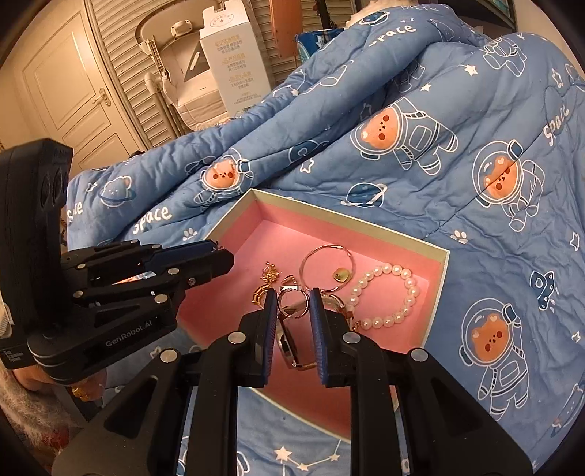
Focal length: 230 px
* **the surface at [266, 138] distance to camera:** 24.6 centimeters
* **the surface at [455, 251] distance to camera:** 18.4 centimeters
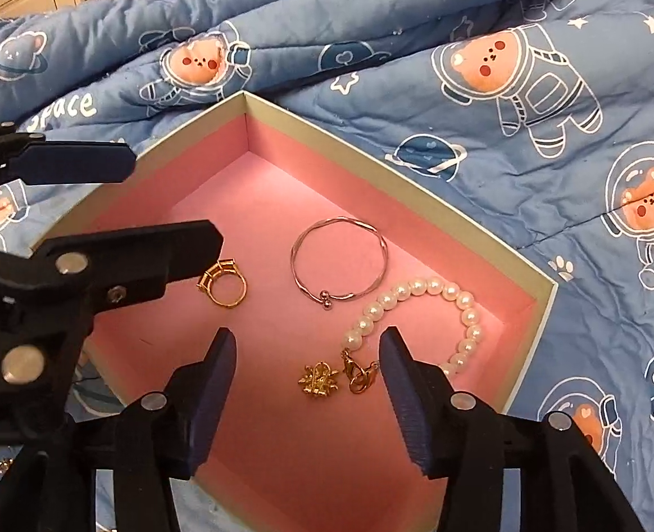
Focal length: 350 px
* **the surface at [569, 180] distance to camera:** 18.1 centimeters
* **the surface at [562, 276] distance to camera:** 18.8 centimeters
